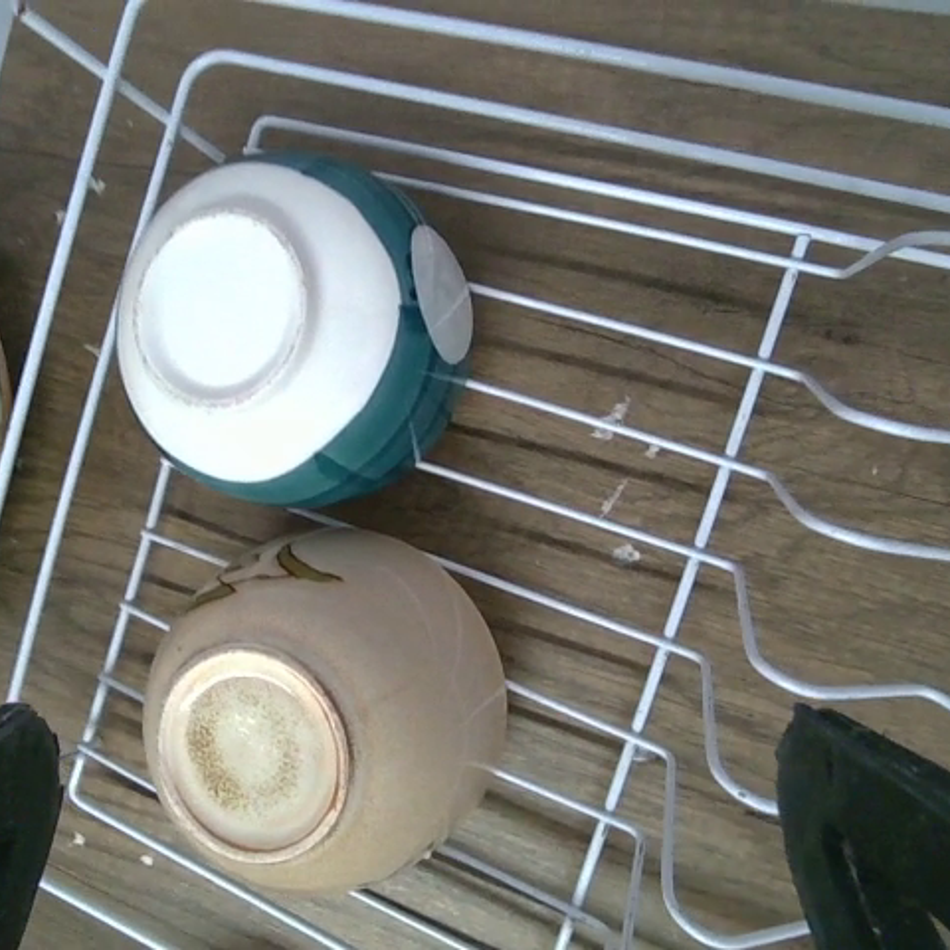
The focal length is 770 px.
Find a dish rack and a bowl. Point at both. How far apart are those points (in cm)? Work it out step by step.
Dish rack: at (780, 246), depth ≈ 24.8 cm
Bowl: at (293, 337), depth ≈ 20.6 cm
Offset in the image plane ≈ 15.6 cm
Depth offset = 24.8 − 20.6 = 4.2 cm
Total distance = √(offset in the image plane² + depth offset²) = √(15.6² + 4.2²) = 16.2 cm
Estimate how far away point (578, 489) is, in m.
0.265
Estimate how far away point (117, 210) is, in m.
0.316
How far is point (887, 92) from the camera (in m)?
0.240
